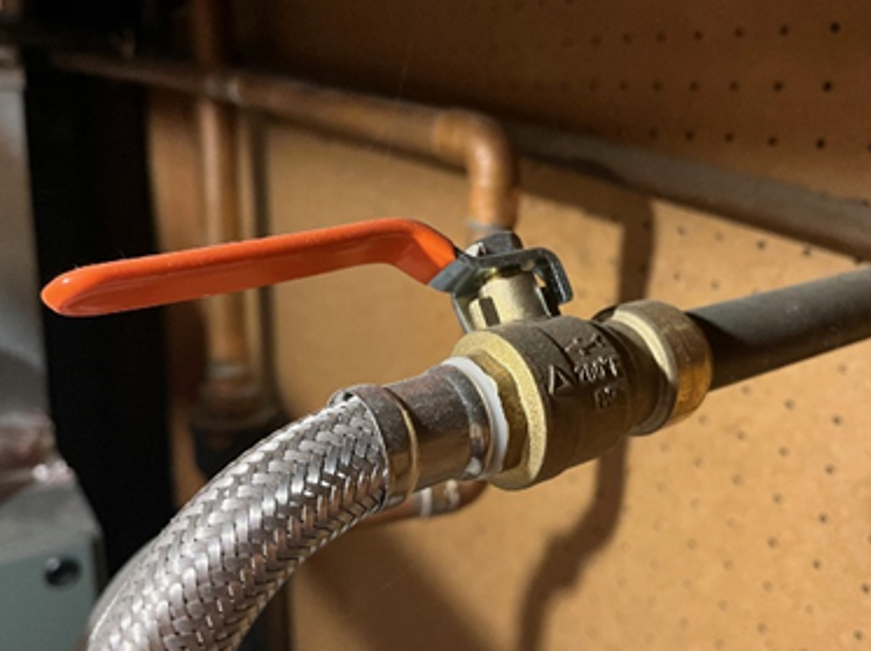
How long is the valve lever at its longest point?
About 10.2 centimeters.
Checking: how far is the pipe joint at (587,383) from the valve lever at (248,267)?
I'd say 9.3 centimeters.
Does a 2 centimeters opening suffice to grasp the pipe joint at (587,383) across its width? Yes or no?
no
Report the depth value at the valve lever.
The camera is 34.3 centimeters from the valve lever.
